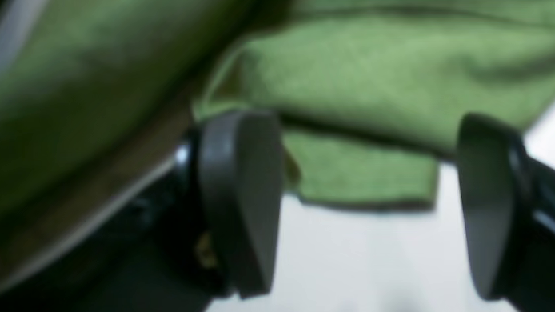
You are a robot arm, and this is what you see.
how far apart the surface at (222, 182) and the surface at (98, 302)
A rough figure will do. Say it as you would aloud.
=> three centimetres
the depth at the surface at (222, 182)? A rough figure will do. Say it as you would aloud.
=> eight centimetres
depth from camera for the surface at (441, 294)
A rough figure will do. Say it as you would aloud.
=> fifteen centimetres
In this picture, how far from the camera is the surface at (98, 302)? A rough figure will do. Say it as you would aloud.
=> seven centimetres
Which is closest to the camera between the surface at (114, 170) and the surface at (525, 238)?
=> the surface at (525, 238)
Find the depth of the surface at (527, 15). A rough figure will do. Say it as you would aloud.
=> sixteen centimetres
